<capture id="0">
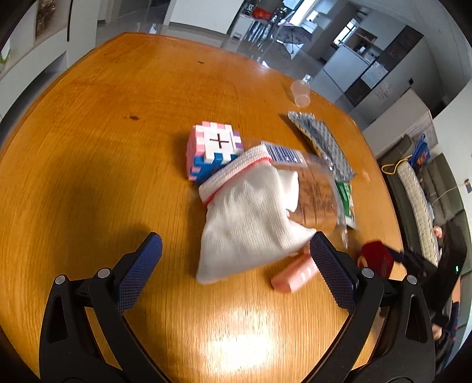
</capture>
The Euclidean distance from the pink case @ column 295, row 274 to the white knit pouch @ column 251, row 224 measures 6.6 centimetres.
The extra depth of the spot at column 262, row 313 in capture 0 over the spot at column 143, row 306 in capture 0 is 3.2 centimetres.
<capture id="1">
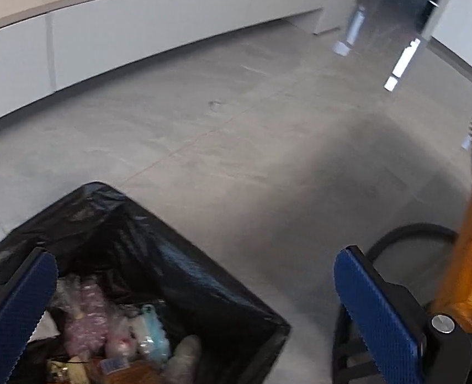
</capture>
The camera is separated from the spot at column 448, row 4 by 193.1 centimetres.
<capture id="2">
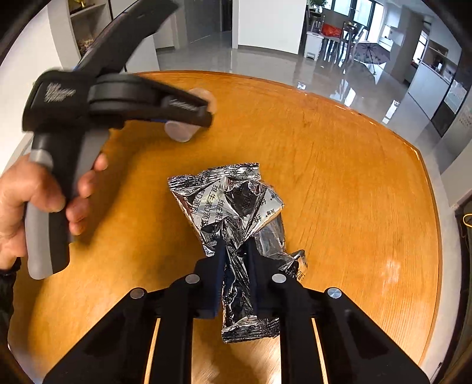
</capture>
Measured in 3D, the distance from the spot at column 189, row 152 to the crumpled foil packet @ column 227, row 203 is 9.0 centimetres.
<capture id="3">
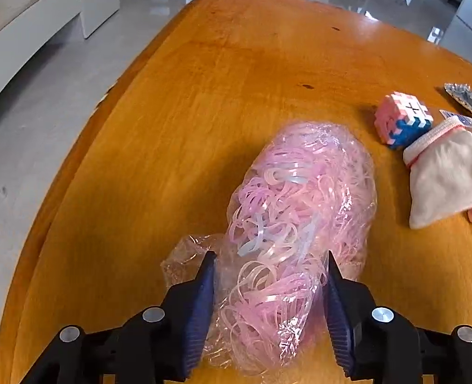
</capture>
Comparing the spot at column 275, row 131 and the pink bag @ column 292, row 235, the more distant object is the spot at column 275, row 131.
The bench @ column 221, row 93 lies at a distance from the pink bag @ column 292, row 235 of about 17.9 centimetres.
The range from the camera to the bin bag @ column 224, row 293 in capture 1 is 40.9 centimetres.
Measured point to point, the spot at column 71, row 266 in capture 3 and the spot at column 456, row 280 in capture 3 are 26.4 centimetres apart.
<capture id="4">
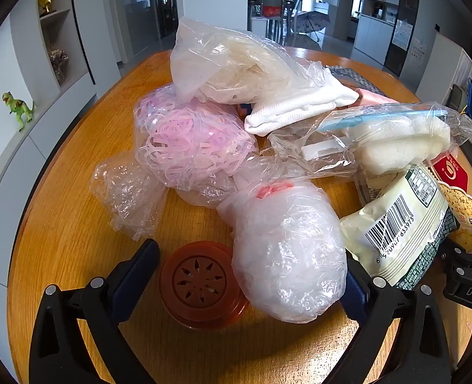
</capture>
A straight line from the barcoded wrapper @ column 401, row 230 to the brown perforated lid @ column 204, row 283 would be 10.8 centimetres long.
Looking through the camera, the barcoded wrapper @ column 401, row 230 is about 7.4 centimetres away.
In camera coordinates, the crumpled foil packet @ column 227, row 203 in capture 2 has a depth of 12.3 centimetres.
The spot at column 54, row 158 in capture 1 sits 69.6 centimetres from the camera.
